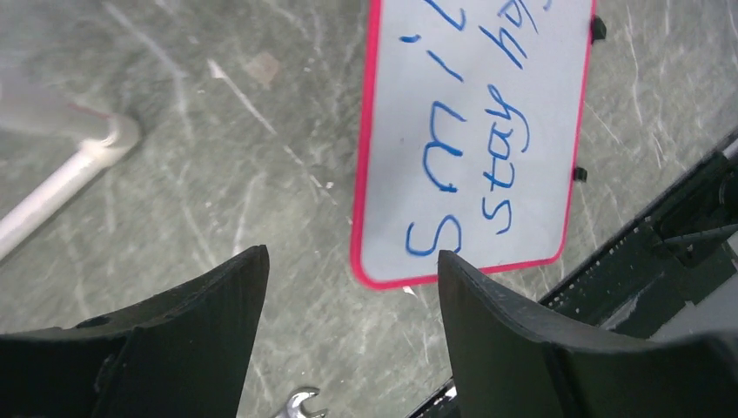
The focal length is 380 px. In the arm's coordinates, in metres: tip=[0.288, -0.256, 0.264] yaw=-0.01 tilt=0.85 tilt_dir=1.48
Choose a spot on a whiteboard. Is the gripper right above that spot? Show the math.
Whiteboard: at (475, 76)
Where the gripper would land: (339, 218)
Gap right in the picture ~ 0.096 m
Gap up in the picture ~ 0.114 m
Picture right, in the arm's axes = (cos(yaw), sin(yaw)) = (cos(-0.01), sin(-0.01)) = (1.000, -0.010)
Picture up, in the arm's axes = (-sin(yaw), cos(yaw)) = (0.010, 1.000)
Move = gap right * picture right + gap up * picture up = 0.096 * (1.000, -0.010) + 0.114 * (0.010, 1.000) = (0.097, 0.113) m
Target = tip + move = (0.288, -0.256) + (0.097, 0.113) = (0.385, -0.143) m
Length of the move = sqrt(0.097**2 + 0.113**2) = 0.149 m
Lined up (within 0.02 m)? 0.149 >= 0.02, so no
